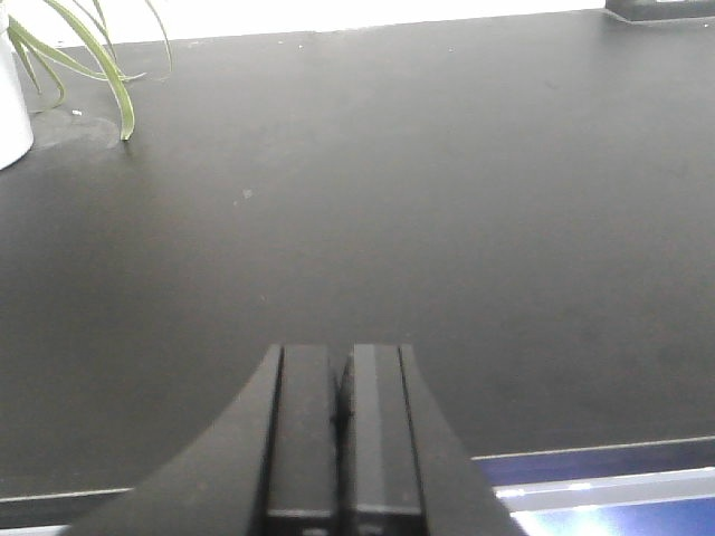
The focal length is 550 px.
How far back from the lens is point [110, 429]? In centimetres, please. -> 26.7
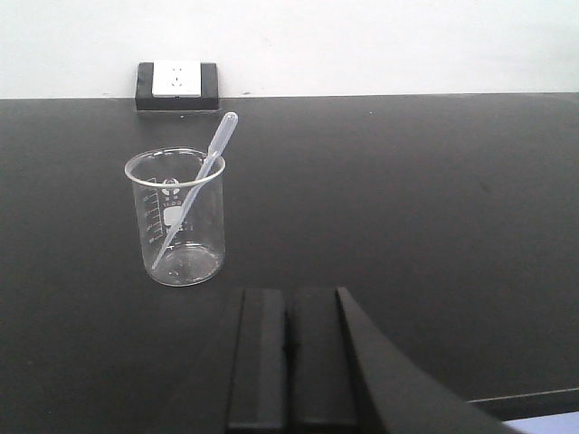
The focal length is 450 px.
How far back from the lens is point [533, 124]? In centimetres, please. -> 78.5
